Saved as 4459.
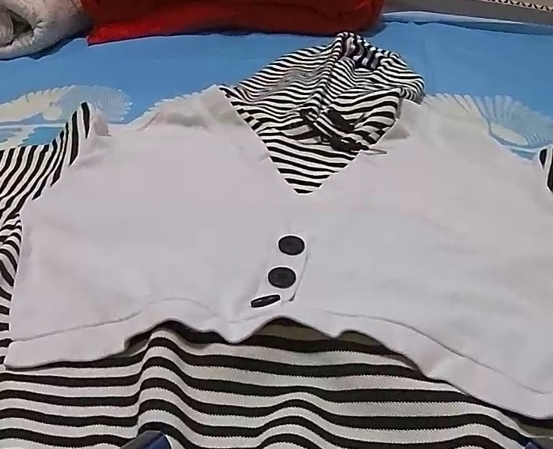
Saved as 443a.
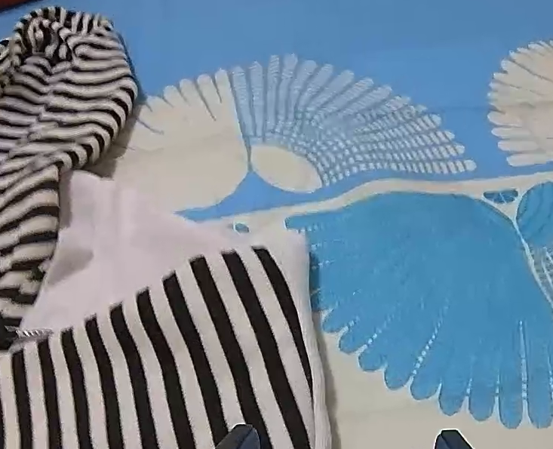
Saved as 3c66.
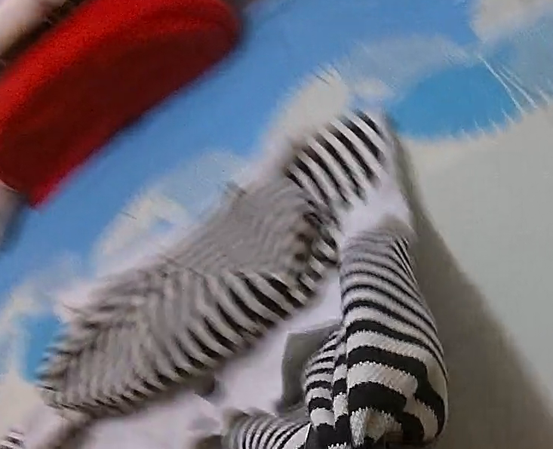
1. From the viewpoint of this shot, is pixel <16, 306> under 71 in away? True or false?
true
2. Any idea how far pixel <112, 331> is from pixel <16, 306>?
about 18.9 in
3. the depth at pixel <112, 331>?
about 21.0 in
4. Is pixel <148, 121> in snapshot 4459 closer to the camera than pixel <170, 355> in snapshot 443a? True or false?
false
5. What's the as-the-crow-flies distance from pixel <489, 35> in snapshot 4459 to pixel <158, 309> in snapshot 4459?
about 38.6 in
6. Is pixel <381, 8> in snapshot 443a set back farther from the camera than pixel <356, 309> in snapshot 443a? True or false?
true
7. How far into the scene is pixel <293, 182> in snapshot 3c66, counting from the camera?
about 20.2 in
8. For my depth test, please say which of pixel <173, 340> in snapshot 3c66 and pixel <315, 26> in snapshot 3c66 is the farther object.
pixel <315, 26> in snapshot 3c66
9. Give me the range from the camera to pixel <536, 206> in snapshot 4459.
about 18.8 in
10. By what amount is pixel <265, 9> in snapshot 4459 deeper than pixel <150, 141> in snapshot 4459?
about 16.0 in
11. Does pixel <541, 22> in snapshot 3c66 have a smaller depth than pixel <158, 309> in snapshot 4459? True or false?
false
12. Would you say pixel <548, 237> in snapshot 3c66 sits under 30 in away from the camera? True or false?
true
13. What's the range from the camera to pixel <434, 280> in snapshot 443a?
about 11.3 in
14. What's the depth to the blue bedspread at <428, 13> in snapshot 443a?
about 18.7 in
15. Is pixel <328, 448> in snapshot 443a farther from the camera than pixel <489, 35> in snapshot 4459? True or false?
false
